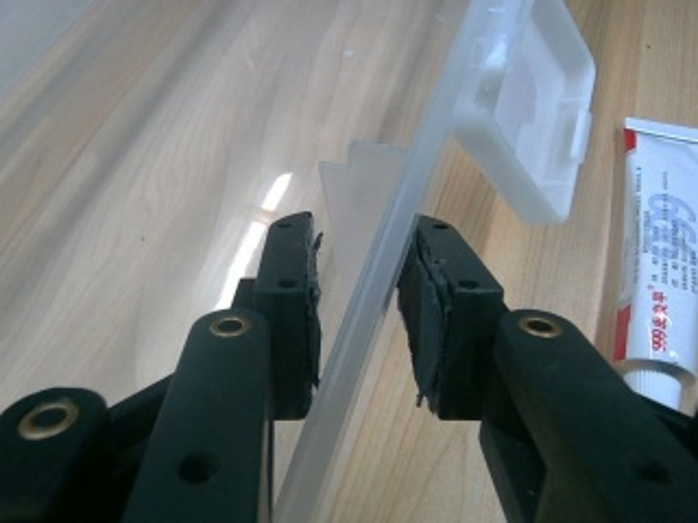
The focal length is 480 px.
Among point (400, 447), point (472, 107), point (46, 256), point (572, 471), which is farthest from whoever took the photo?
point (46, 256)

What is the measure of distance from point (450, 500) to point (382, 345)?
0.179ft

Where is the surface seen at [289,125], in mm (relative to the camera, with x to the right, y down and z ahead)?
(-29, -66, 230)

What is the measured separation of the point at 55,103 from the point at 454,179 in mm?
213

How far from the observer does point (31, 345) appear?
0.594ft

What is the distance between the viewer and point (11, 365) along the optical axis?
0.177m

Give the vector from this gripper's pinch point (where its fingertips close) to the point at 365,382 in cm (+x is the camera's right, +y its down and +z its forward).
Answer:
(0.2, 4.1, 5.7)

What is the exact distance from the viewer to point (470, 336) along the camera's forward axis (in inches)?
3.21

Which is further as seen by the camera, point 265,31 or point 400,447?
point 265,31

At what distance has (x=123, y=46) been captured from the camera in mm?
266

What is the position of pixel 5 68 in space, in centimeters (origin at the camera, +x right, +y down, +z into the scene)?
(-19.9, -11.2, 26.2)

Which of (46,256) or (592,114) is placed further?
(592,114)

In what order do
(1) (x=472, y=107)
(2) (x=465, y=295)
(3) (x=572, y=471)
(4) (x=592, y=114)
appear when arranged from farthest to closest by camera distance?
1. (4) (x=592, y=114)
2. (1) (x=472, y=107)
3. (2) (x=465, y=295)
4. (3) (x=572, y=471)

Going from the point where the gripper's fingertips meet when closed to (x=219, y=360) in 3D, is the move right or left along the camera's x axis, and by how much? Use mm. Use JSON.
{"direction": "left", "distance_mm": 23}

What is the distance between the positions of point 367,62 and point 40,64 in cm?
18.8

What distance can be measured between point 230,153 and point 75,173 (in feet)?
0.250

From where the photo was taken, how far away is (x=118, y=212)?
0.687 feet

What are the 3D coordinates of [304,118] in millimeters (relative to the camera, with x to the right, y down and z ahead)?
(-22, -70, 231)

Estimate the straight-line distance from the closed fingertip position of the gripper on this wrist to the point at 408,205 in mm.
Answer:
20

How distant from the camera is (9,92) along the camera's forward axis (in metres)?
0.252

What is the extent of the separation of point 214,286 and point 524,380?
0.480 ft

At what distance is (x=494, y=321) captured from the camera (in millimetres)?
81

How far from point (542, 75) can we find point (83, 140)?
0.691 ft

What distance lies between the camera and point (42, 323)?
0.607ft

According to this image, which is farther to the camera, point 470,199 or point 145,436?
point 470,199

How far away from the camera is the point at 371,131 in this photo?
22.5 cm

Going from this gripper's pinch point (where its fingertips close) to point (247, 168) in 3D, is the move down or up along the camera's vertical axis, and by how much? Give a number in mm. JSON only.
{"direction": "up", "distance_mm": 45}
